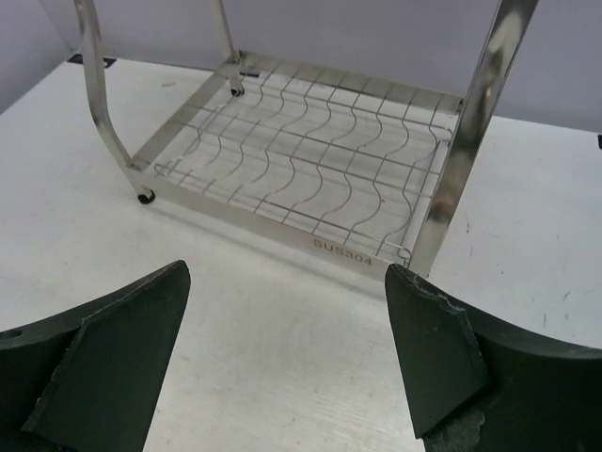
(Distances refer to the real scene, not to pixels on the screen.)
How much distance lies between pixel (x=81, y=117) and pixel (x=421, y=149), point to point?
23.0 inches
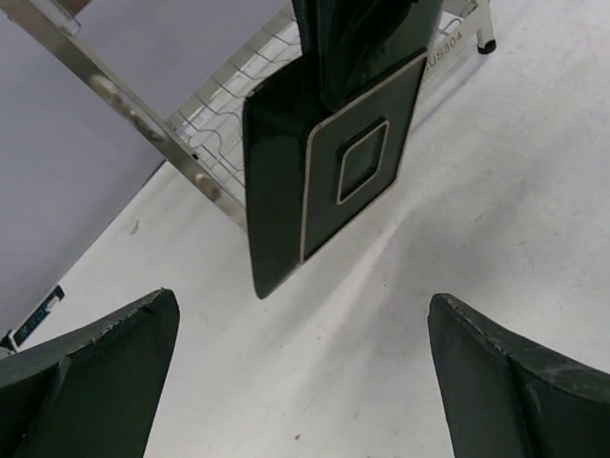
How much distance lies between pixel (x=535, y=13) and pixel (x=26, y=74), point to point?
26.5 inches
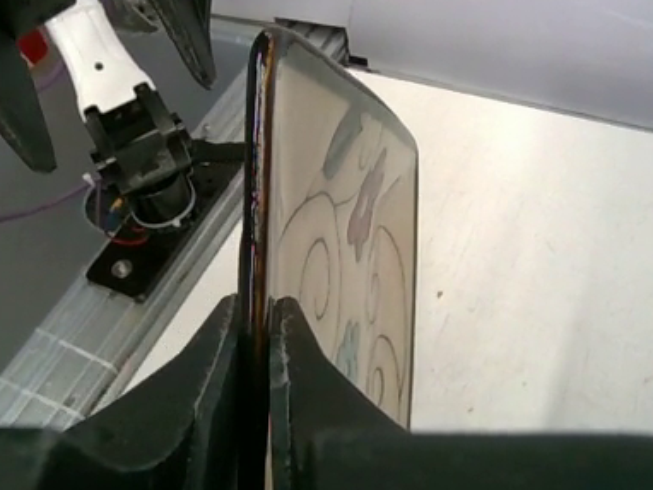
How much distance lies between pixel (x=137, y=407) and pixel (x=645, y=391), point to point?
20.2 inches
